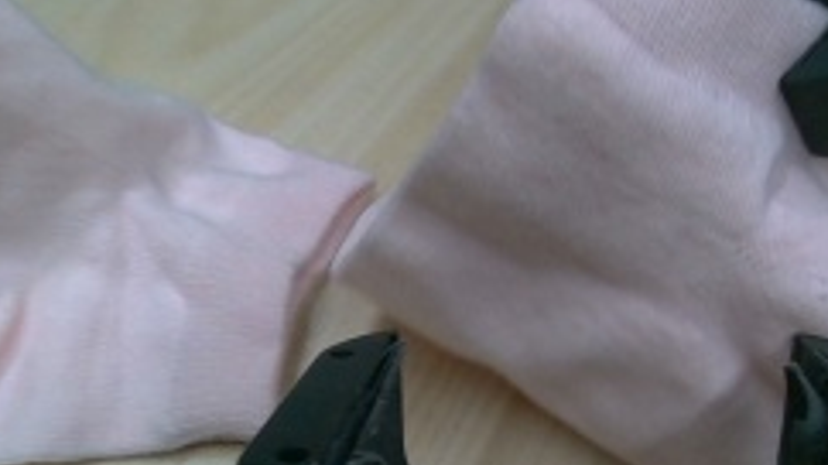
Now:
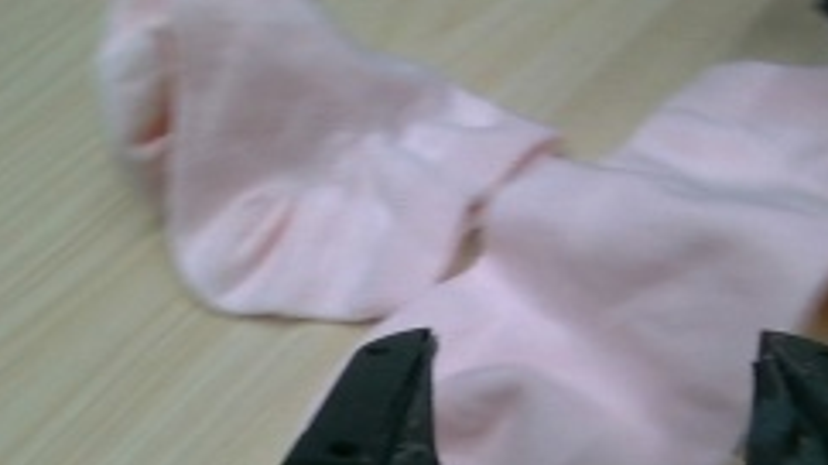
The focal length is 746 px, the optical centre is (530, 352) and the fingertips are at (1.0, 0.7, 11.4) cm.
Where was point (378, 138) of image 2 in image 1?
[142, 195]
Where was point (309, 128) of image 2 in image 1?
[35, 187]
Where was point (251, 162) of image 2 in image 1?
out of view
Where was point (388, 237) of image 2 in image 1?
[190, 329]
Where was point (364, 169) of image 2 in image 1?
[132, 238]
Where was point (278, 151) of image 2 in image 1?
out of view
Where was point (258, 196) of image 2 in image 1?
out of view
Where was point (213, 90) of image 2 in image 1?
out of view
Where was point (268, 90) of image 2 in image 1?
out of view
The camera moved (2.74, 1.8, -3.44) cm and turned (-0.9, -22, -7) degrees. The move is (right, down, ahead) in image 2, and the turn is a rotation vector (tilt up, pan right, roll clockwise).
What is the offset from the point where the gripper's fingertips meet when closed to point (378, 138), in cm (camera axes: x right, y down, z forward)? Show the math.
Match in image 1: (142, 195)
Lens distortion: small
Corrected for the turn = (142, 195) rotated by (0.9, 22, 7) degrees = (477, 175)
Disparity in x = 477 - 378 = 99 px
Pixels from centre = 477 - 530 = -53 px
Depth = (focal length * move right - pixels from centre * move ahead) / disparity = (746 * 2.74 - (-53) * (-3.44)) / 99 = (2044.04 - 182.32) / 99 = 1861.72 / 99 = 18.8 cm
Right of the camera = (x - centre x) * depth / focal length = (378 - 530) * 18.8 / 746 = -3.8 cm
Down from the camera = (y - centre y) * depth / focal length = (138 - 352) * 18.8 / 746 = -5.4 cm
Offset = (right, down, depth) - fingertips = (-3.8, -5.4, 18.8) - (1.0, 0.7, 11.4) = (-4.8, -6.1, 7.4) cm
Between the fingers? no
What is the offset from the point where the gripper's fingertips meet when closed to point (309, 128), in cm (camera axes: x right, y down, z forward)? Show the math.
Match in image 1: (35, 187)
Lens distortion: small
Corrected for the turn = (35, 187) rotated by (0.9, 22, 7) degrees = (396, 165)
Disparity in x = 396 - 309 = 87 px
Pixels from centre = 396 - 530 = -134 px
Depth = (focal length * move right - pixels from centre * move ahead) / disparity = (746 * 2.74 - (-134) * (-3.44)) / 87 = (2044.04 - 460.96) / 87 = 1583.08 / 87 = 18.2 cm
Right of the camera = (x - centre x) * depth / focal length = (309 - 530) * 18.2 / 746 = -5.4 cm
Down from the camera = (y - centre y) * depth / focal length = (128 - 352) * 18.2 / 746 = -5.5 cm
Offset = (right, down, depth) - fingertips = (-5.4, -5.5, 18.2) - (1.0, 0.7, 11.4) = (-6.4, -6.2, 6.8) cm
Between the fingers? no
